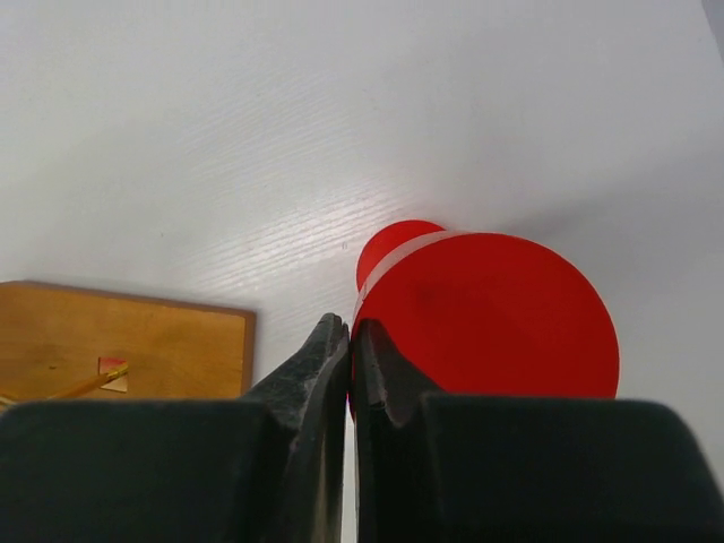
The distance from the camera to pixel (222,43) is 0.328 meters.
The estimated depth of pixel (696,196) from the camera is 0.288 meters.
Between pixel (148,148) and pixel (716,294), the one closer to the camera is pixel (716,294).
Along the camera's viewing axis, pixel (691,167) is 0.287 meters out.
The range from the camera to pixel (601,242) is 0.299 meters.
Pixel (281,350) appears at a camera distance of 0.340 meters.
Pixel (148,148) and pixel (601,242) are 0.340 meters apart.
